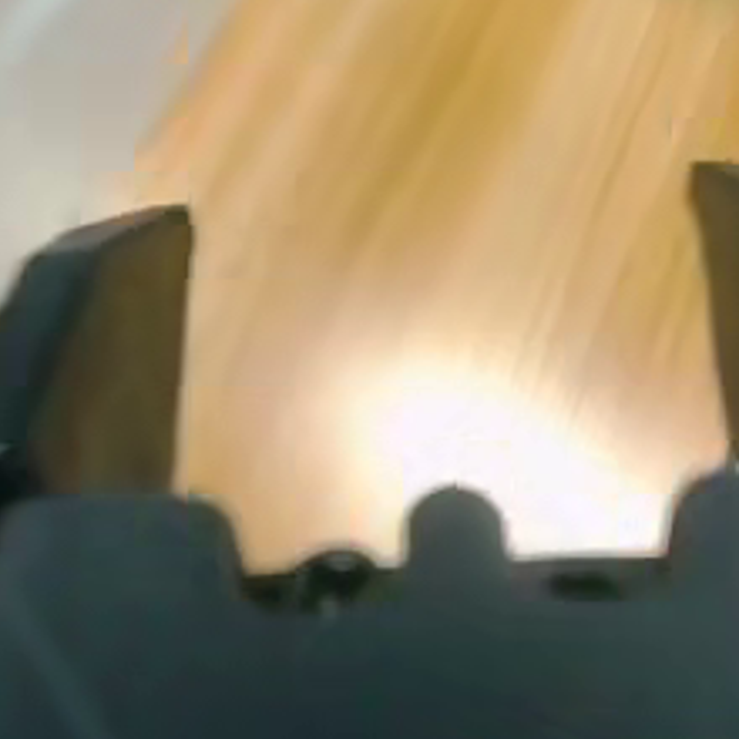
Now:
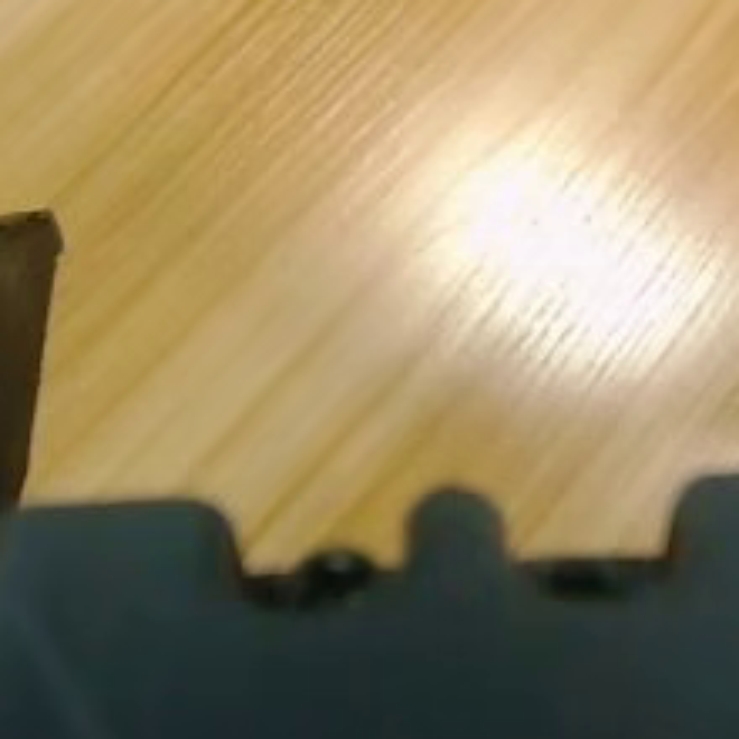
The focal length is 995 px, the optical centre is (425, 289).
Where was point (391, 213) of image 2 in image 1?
hidden
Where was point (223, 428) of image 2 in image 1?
out of view
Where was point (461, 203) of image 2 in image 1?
hidden
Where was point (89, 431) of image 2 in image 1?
out of view
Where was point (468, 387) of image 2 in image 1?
out of view
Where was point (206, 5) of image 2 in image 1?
hidden
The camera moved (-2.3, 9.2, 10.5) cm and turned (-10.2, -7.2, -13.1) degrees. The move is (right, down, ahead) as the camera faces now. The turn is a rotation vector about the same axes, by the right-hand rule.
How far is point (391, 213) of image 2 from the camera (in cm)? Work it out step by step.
In image 1: hidden, so can't triangulate
Estimated depth ≈ 24.5 cm
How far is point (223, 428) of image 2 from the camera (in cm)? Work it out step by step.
In image 1: out of view, so can't triangulate
Estimated depth ≈ 22.9 cm
